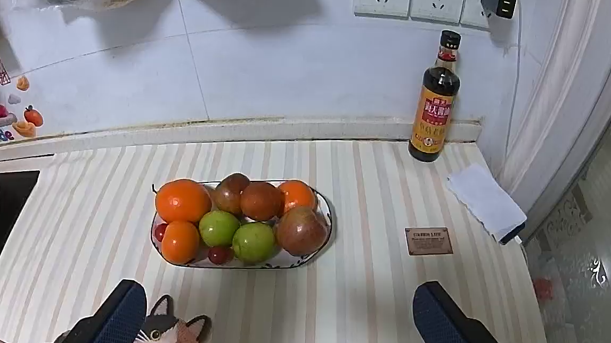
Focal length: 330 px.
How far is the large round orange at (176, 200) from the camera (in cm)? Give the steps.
Actual span ≈ 8.4 cm
Edges: (155, 200), (211, 201)
Span in pixels = √((211 - 155)² + (201 - 200)²) = 56 px
Depth = focal length × actual span / span in pixels = 330 × 8.4 / 56 = 49.5 cm
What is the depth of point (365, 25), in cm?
45.0
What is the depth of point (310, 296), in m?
0.429
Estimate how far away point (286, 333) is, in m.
0.397
